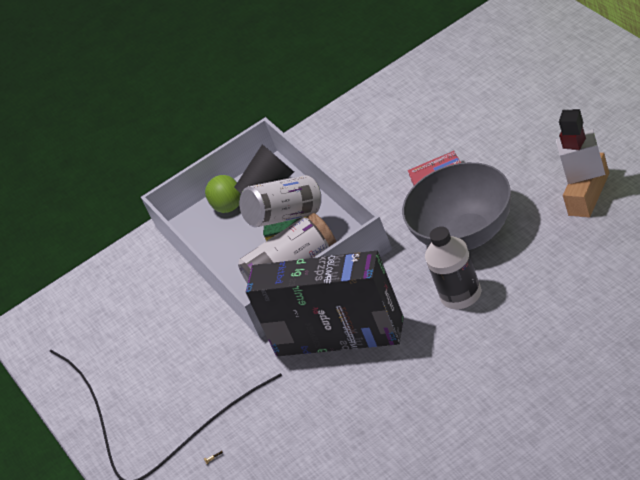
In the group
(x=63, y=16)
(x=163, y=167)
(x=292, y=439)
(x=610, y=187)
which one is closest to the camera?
(x=292, y=439)

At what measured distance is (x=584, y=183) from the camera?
2704mm

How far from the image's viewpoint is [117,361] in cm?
280.6

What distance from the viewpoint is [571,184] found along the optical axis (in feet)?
8.89

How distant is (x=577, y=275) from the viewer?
8.634ft

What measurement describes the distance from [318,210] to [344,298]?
272mm

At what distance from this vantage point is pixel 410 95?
307.2 cm

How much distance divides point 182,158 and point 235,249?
148.2 centimetres

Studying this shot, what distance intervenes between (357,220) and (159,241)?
36.4cm

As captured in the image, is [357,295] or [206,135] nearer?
[357,295]

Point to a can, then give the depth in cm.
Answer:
[280, 201], 275.9 cm

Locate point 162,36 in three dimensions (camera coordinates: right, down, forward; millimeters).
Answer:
(-435, -561, 4789)

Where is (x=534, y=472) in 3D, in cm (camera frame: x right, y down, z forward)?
(29.5, 32.0, 238.7)

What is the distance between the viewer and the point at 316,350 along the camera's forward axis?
2.68m

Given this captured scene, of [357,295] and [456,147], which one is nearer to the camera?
[357,295]

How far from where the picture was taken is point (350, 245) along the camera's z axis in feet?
9.02

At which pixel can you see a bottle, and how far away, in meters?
[452, 270], 2.601 meters

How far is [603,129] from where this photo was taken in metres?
2.85

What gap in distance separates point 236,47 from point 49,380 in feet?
6.49
